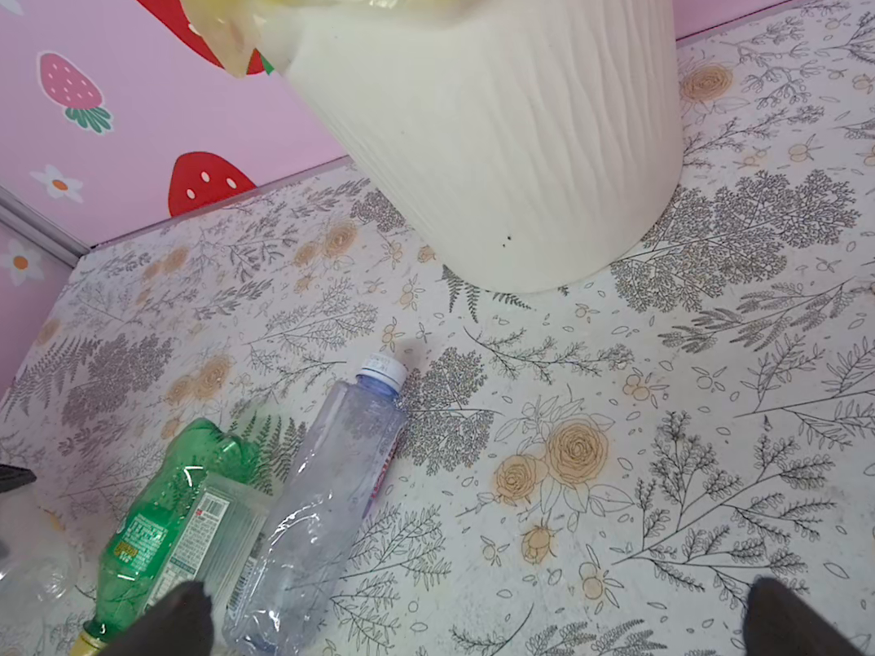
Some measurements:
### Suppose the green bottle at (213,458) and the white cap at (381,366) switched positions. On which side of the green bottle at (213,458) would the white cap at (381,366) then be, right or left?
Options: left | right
left

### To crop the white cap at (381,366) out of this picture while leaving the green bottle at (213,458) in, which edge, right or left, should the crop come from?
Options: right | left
right

